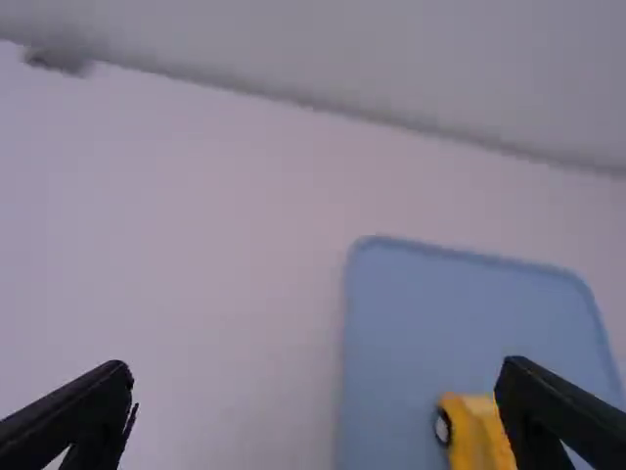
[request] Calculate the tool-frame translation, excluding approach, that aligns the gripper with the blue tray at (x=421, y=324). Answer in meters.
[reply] Move the gripper 0.096 m right and 0.151 m down.
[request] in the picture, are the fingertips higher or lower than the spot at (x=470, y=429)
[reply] The fingertips are higher in the picture.
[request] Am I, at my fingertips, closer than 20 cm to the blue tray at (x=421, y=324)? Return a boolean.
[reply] False
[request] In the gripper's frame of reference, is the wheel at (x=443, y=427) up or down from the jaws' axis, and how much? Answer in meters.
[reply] The gripper's vertical error to the wheel at (x=443, y=427), expressed in its own frame, is 0.187 m down.
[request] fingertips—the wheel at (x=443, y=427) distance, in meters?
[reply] Something like 0.250 m.
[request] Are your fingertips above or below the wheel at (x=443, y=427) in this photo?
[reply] In the photo, the fingertips are above the wheel at (x=443, y=427).
